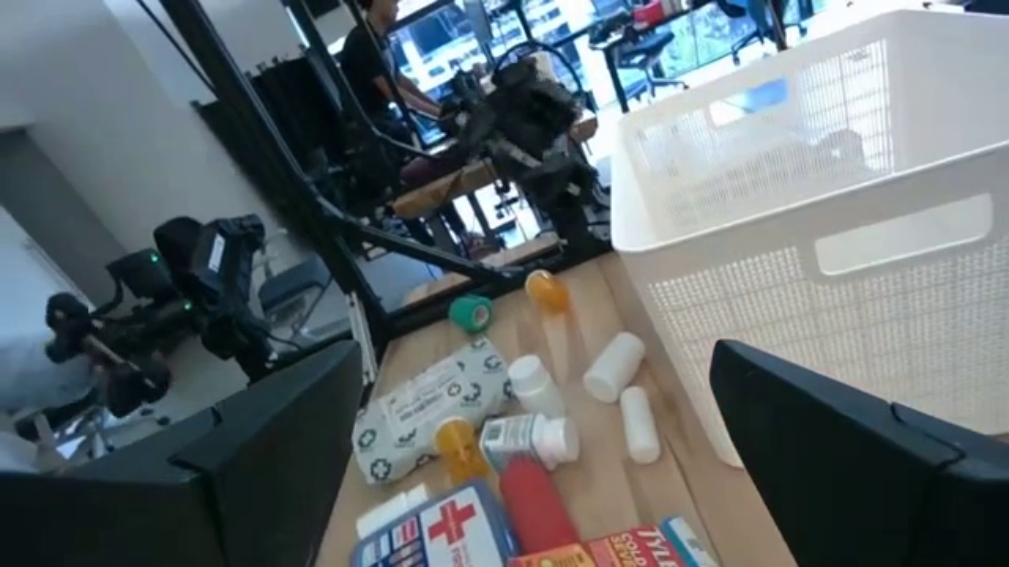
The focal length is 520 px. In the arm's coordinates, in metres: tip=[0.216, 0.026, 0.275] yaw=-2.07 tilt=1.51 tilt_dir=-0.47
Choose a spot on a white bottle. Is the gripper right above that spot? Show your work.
White bottle: at (530, 435)
Going straight down, the gripper lands: below the picture
Error right in the picture ≈ -0.101 m
Error up in the picture ≈ 0.268 m
Picture right, in the arm's axes = (cos(yaw), sin(yaw)) = (cos(-2.07), sin(-2.07)) = (-0.479, -0.878)
Picture up, in the arm's axes = (-sin(yaw), cos(yaw)) = (0.878, -0.479)
Move = error right × picture right + error up × picture up = -0.101 × (-0.479, -0.878) + 0.268 × (0.878, -0.479) = (0.284, -0.040) m
New position = tip + move = (0.216, 0.026) + (0.284, -0.040) = (0.500, -0.014) m
Distance to move = √(0.284² + (-0.040)²) = 0.287 m
Lined up (within 0.02 m)? 0.287 ≥ 0.02, so no
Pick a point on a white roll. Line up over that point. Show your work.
White roll: at (639, 419)
Going straight down, the gripper lands: below the picture
Error right in the picture ≈ -0.009 m
Error up in the picture ≈ 0.271 m
Picture right, in the arm's axes = (cos(yaw), sin(yaw)) = (cos(-2.07), sin(-2.07)) = (-0.479, -0.878)
Picture up, in the arm's axes = (-sin(yaw), cos(yaw)) = (0.878, -0.479)
Move = error right × picture right + error up × picture up = -0.009 × (-0.479, -0.878) + 0.271 × (0.878, -0.479) = (0.242, -0.122) m
New position = tip + move = (0.216, 0.026) + (0.242, -0.122) = (0.458, -0.096) m
Distance to move = √(0.242² + (-0.122)²) = 0.271 m
Already lined up (within 0.02 m)? 0.271 ≥ 0.02, so no
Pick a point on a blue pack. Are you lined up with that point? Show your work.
Blue pack: at (453, 533)
Going straight down, the gripper lands: below the picture
Error right in the picture ≈ -0.166 m
Error up in the picture ≈ 0.184 m
Picture right, in the arm's axes = (cos(yaw), sin(yaw)) = (cos(-2.07), sin(-2.07)) = (-0.479, -0.878)
Picture up, in the arm's axes = (-sin(yaw), cos(yaw)) = (0.878, -0.479)
Move = error right × picture right + error up × picture up = -0.166 × (-0.479, -0.878) + 0.184 × (0.878, -0.479) = (0.241, 0.058) m
New position = tip + move = (0.216, 0.026) + (0.241, 0.058) = (0.457, 0.084) m
Distance to move = √(0.241² + 0.058²) = 0.248 m
Lined up (within 0.02 m)? 0.248 ≥ 0.02, so no
